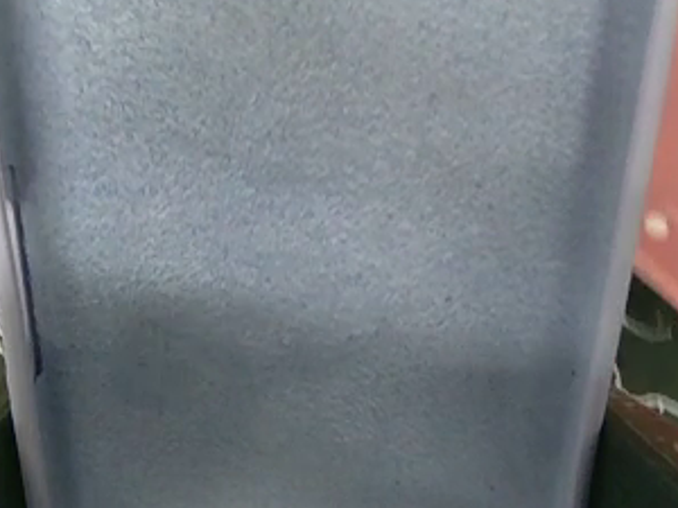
Depth to the point at (154, 389), please. Reply in plain English. -> Approximately 10.8 cm.
How much distance separates the camera from the point at (557, 482)? Reply in plain English. -> 11.7 cm or so.
Determine whether the point at (37, 468) is located at a distance greater than 9 cm from the camera. Return a boolean. -> True
What's the z-distance of the point at (306, 283) from the camera? Reply in plain English. -> Its depth is about 10.4 cm.
please estimate depth for the point at (618, 202)
Reply in plain English. -> The camera is 10.0 cm from the point at (618, 202).
What's the distance to the point at (218, 384) from the camera position? Reply in plain English. -> It's 10.8 cm away.
